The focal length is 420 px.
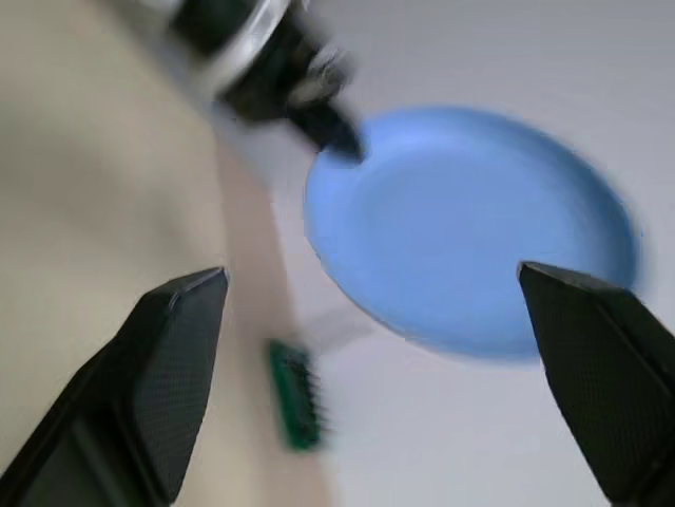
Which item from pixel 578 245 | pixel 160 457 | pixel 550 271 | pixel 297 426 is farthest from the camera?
pixel 297 426

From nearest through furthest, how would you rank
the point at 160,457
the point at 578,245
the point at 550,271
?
the point at 160,457, the point at 550,271, the point at 578,245

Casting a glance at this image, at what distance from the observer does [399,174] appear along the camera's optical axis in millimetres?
289

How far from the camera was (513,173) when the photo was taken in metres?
0.282

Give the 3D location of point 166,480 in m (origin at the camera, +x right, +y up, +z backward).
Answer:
(-0.027, -0.036, -0.066)

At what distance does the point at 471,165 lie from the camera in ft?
0.950

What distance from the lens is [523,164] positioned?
28.4 centimetres

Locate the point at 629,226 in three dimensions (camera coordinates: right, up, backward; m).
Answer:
(0.170, 0.014, -0.238)

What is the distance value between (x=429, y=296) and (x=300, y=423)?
393 millimetres

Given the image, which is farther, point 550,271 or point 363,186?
point 363,186

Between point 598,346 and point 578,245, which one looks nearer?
point 598,346

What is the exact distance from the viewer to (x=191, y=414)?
0.078m

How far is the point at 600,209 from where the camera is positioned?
0.253m

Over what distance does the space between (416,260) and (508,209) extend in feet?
0.239

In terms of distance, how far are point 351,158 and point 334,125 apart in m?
0.028

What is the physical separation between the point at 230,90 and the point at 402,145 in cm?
12.8

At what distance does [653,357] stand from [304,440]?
55.4 cm

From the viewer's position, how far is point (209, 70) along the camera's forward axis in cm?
21.5

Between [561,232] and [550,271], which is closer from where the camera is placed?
[550,271]

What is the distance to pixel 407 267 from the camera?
0.815ft

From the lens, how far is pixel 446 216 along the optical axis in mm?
269

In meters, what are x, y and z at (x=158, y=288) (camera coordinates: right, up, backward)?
(-0.033, -0.007, -0.079)

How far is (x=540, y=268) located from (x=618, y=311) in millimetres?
27
